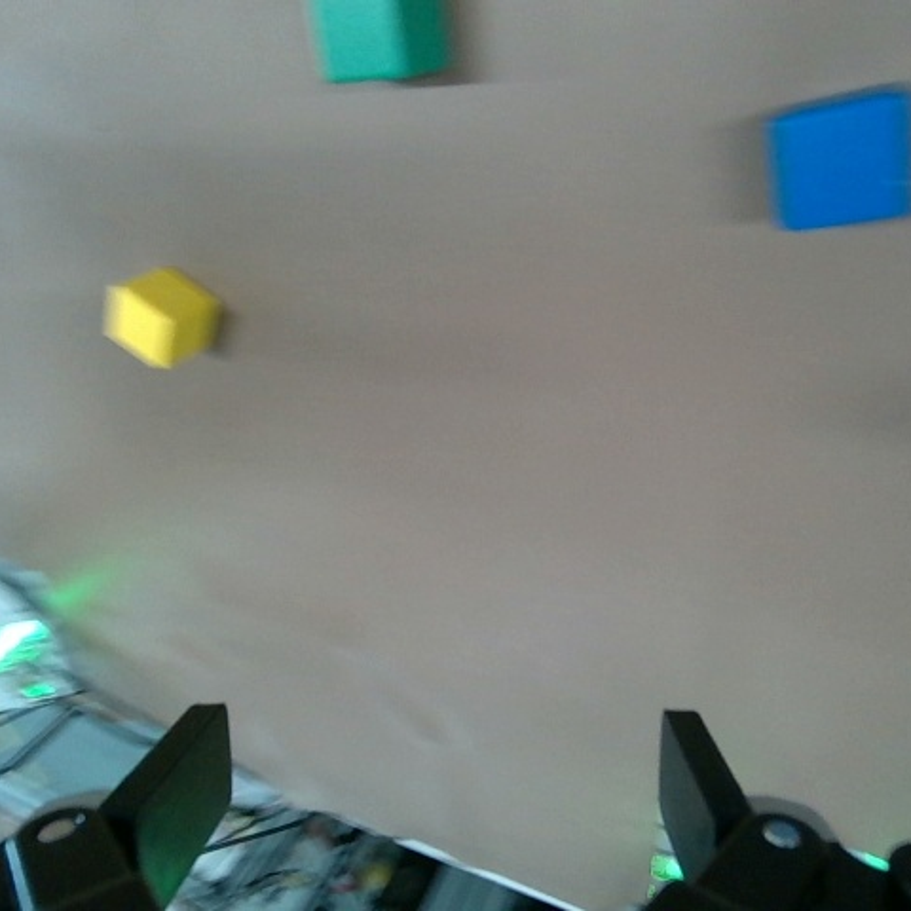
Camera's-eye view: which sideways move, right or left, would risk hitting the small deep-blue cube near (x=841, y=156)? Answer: right
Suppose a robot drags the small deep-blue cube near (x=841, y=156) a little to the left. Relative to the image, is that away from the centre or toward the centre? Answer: toward the centre
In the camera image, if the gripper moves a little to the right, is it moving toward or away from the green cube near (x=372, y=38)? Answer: away from
